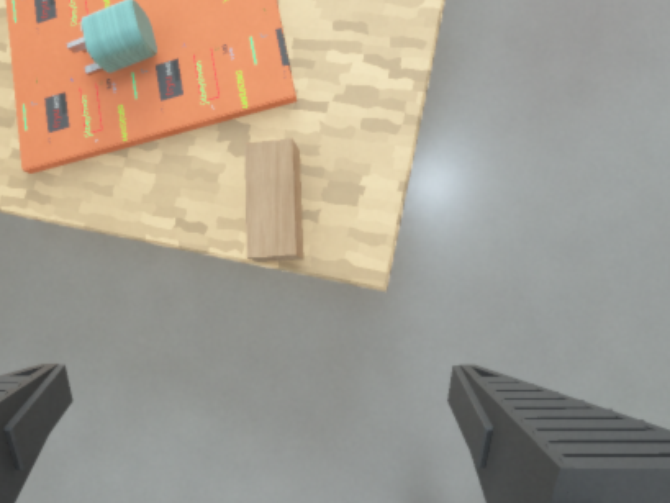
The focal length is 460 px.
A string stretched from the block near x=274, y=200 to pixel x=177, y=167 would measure 4.1in.
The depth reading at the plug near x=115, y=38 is 14.0in.
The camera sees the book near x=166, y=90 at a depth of 14.9in.
